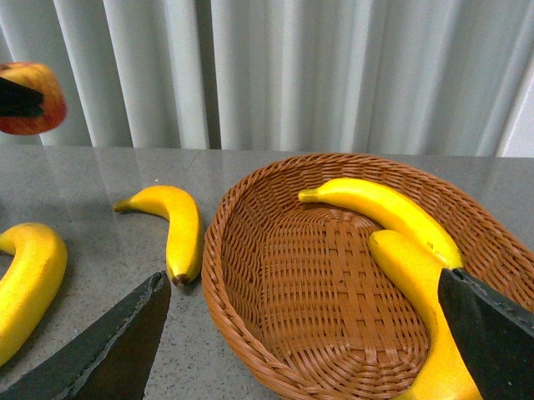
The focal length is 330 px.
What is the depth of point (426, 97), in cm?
58.9
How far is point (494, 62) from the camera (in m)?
0.553
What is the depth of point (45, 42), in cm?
57.4
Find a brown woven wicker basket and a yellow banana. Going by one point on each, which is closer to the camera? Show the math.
Brown woven wicker basket: at (303, 304), depth ~ 28.7 cm
Yellow banana: at (379, 202), depth ~ 37.0 cm
Compare the depths: 28.7 < 37.0
Closer to the camera: brown woven wicker basket
